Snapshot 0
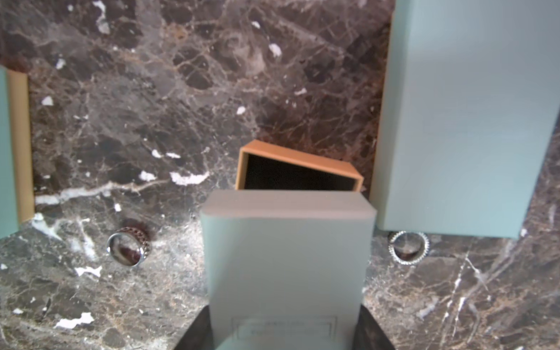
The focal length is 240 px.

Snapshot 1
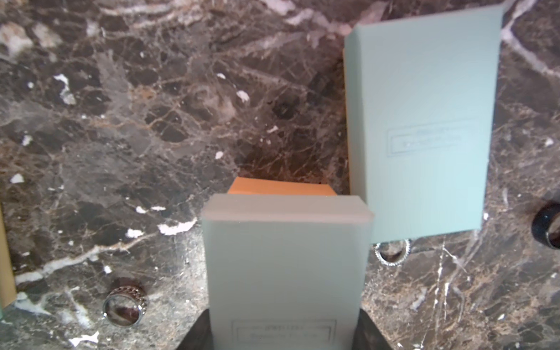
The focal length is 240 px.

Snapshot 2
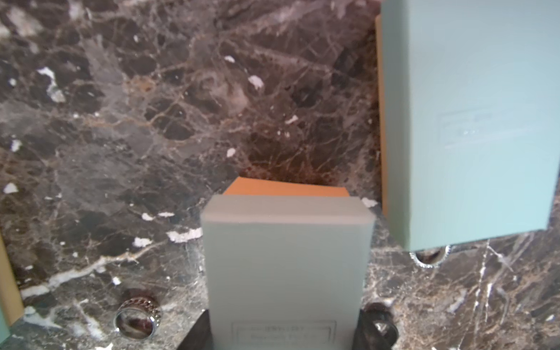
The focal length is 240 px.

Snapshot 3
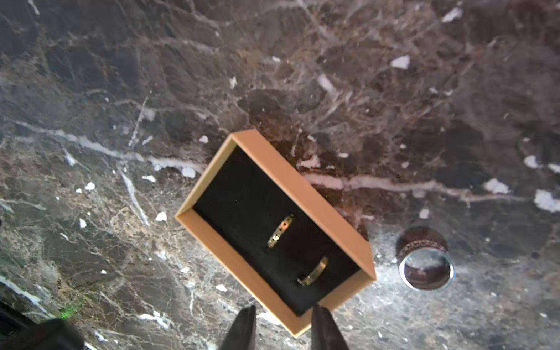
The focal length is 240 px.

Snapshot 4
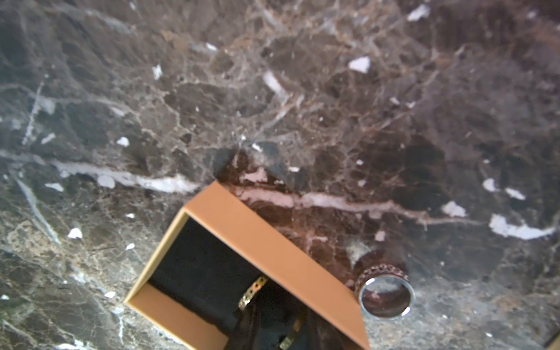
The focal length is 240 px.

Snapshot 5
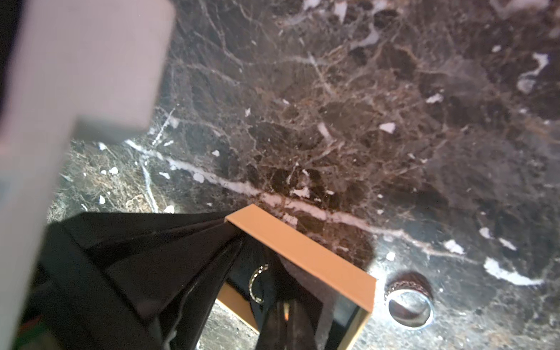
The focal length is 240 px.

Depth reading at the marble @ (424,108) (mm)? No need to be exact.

103 millimetres

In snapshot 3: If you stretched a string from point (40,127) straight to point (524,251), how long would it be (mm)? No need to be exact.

268 millimetres

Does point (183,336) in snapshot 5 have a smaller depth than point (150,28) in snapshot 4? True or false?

false

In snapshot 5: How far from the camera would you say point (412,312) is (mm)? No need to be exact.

122 millimetres

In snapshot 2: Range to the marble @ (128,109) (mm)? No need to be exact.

99 millimetres

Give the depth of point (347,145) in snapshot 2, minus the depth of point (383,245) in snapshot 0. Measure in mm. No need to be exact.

-21 millimetres

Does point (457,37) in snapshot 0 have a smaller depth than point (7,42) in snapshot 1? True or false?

true

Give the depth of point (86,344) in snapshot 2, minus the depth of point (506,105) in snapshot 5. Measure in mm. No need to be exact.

42 millimetres

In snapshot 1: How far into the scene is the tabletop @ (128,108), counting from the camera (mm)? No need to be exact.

113 millimetres

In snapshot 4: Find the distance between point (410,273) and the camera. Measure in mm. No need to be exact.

98 millimetres

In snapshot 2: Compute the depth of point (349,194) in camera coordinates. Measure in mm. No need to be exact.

110 millimetres

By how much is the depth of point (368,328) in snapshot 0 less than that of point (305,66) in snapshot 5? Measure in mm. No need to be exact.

37 millimetres

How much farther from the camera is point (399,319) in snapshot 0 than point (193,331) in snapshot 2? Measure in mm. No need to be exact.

57 millimetres

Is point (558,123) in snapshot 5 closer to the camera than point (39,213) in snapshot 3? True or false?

true

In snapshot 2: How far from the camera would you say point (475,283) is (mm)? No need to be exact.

126 millimetres

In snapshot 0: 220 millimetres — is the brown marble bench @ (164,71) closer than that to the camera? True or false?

true

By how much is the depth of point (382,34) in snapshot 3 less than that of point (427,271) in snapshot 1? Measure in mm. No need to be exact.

46 millimetres

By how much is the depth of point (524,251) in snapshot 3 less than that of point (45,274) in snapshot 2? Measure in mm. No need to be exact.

24 millimetres

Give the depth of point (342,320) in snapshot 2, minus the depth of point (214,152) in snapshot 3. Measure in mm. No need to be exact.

-46 millimetres

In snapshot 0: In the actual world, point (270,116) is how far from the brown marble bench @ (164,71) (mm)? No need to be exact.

53 millimetres

